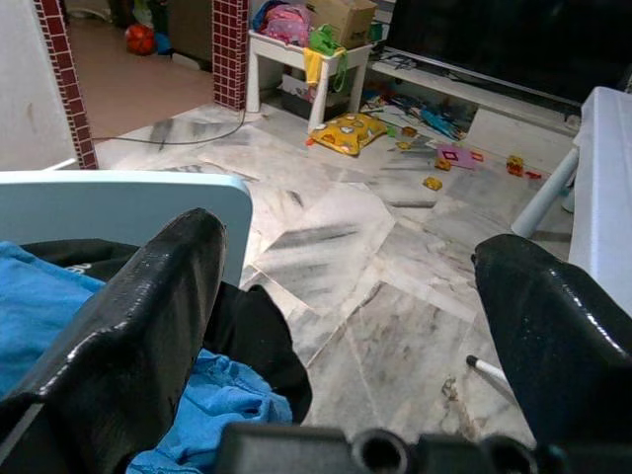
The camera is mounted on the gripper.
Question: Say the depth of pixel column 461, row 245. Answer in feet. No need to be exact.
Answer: 4

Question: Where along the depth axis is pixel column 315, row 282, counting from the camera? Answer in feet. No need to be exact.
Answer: 4

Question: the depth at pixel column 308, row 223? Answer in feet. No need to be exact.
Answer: 4

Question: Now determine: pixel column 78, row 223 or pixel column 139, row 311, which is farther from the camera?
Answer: pixel column 78, row 223

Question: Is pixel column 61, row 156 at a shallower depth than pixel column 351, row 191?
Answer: yes

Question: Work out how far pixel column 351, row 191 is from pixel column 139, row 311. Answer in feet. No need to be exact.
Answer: 5

